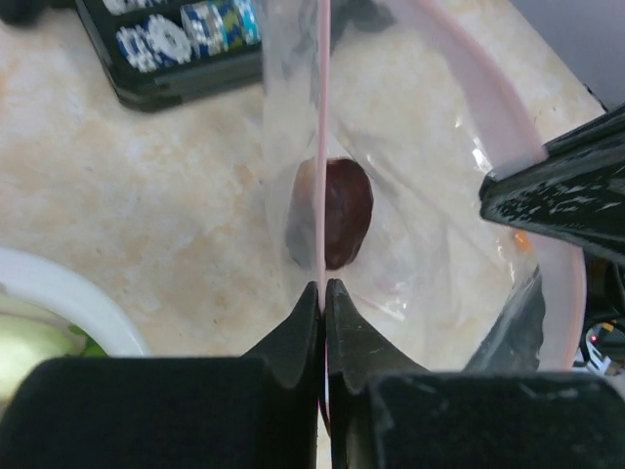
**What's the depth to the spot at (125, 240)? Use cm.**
About 34.3 centimetres

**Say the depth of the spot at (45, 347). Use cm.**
About 27.0 centimetres

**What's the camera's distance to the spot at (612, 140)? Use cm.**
About 11.4 centimetres

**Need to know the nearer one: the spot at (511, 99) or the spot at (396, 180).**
The spot at (511, 99)

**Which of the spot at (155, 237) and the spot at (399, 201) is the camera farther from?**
The spot at (399, 201)

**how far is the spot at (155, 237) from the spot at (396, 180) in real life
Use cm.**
About 23.5 centimetres

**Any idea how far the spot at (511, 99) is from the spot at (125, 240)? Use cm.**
About 30.6 centimetres

